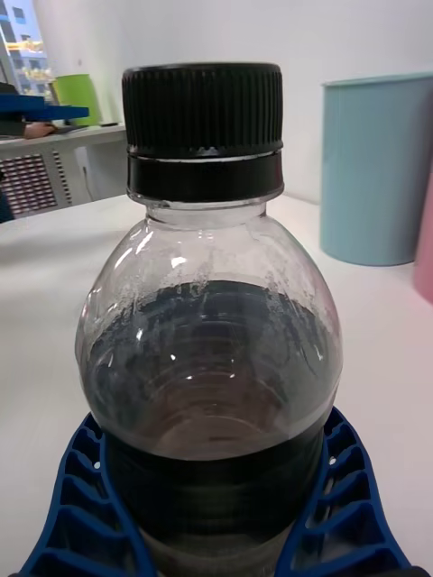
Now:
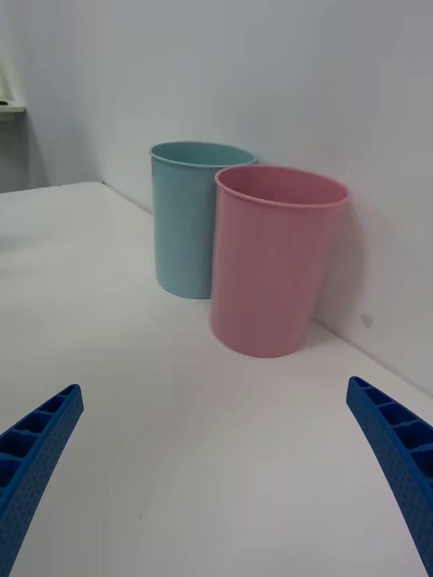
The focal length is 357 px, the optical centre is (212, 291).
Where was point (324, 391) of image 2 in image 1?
out of view
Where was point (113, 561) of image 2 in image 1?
out of view
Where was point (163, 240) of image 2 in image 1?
[342, 194]
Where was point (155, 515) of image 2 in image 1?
out of view
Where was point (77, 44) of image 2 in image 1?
[192, 36]
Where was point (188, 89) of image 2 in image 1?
[342, 27]
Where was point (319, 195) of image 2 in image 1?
out of view
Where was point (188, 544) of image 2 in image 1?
out of view
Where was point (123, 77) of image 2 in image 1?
[249, 48]
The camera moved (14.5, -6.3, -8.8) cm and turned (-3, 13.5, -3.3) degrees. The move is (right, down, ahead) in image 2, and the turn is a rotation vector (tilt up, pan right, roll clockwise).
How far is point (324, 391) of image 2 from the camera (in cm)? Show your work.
Same point in image 1: out of view, so can't triangulate
Depth ≈ 45.1 cm
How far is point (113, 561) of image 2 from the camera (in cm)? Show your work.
Same point in image 1: out of view, so can't triangulate
Depth ≈ 28.3 cm
